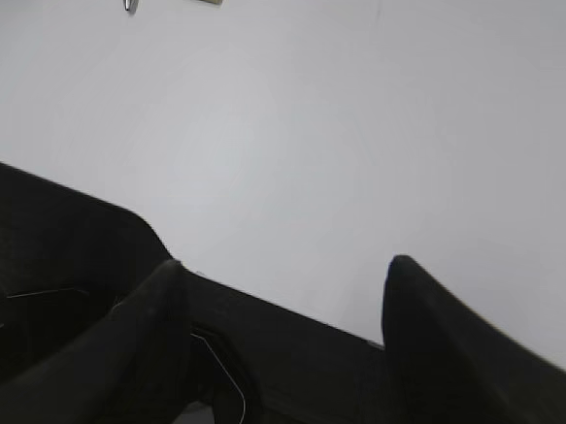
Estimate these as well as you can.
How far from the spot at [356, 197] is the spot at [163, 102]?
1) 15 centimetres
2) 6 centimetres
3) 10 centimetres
1) 15 centimetres
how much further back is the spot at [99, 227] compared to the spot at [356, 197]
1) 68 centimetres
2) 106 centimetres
1) 68 centimetres
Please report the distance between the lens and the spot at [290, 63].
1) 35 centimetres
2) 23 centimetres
1) 35 centimetres
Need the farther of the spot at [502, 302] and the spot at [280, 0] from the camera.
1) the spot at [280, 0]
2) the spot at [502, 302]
1) the spot at [280, 0]
